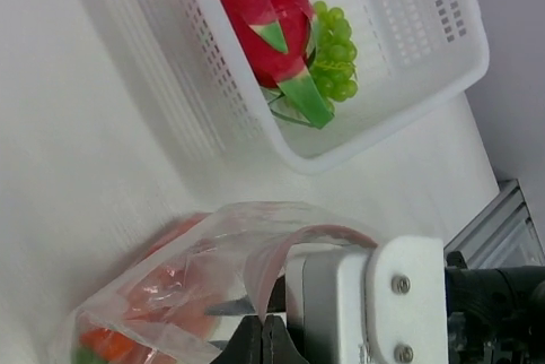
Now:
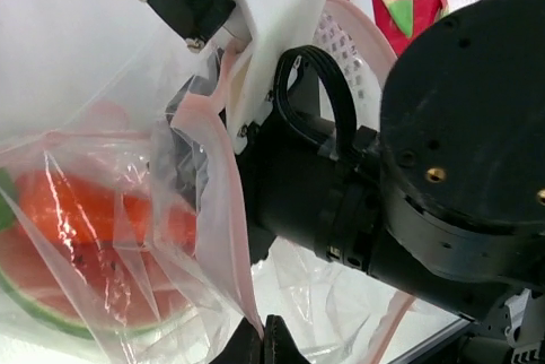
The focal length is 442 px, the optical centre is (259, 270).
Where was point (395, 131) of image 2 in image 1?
moved
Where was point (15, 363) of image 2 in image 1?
out of view
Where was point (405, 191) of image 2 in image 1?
moved
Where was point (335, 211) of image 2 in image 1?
moved
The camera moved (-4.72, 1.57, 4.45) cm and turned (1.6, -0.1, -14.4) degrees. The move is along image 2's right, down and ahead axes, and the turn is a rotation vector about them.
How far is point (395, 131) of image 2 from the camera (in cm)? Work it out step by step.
Same point in image 1: it moved, so can't triangulate
Depth by eye: about 10.4 cm
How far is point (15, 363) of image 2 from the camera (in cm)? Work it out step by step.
Same point in image 1: out of view, so can't triangulate
Depth by eye: about 28.5 cm
